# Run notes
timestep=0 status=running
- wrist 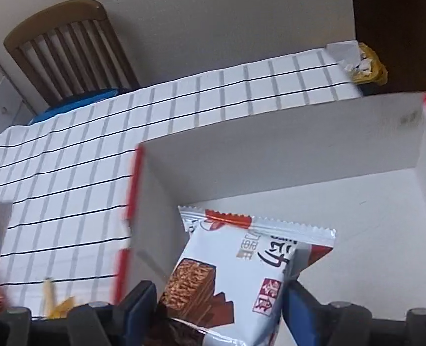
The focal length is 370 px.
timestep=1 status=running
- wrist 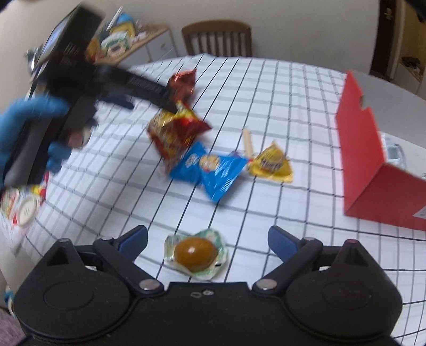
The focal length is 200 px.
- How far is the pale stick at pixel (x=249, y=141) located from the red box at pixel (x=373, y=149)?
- 18.4 centimeters
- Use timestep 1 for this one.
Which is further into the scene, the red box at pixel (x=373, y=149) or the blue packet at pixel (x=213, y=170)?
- The blue packet
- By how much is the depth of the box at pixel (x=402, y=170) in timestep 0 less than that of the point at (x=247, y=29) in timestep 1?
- 41.5 centimeters
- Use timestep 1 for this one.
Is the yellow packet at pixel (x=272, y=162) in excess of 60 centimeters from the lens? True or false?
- False
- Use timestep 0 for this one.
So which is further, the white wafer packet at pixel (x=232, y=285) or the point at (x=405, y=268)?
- The point at (x=405, y=268)
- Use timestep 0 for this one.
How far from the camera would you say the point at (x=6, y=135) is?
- 64.2 centimeters
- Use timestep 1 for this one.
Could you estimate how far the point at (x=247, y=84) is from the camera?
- 41.0 centimeters
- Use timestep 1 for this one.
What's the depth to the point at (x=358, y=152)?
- 18.9 centimeters
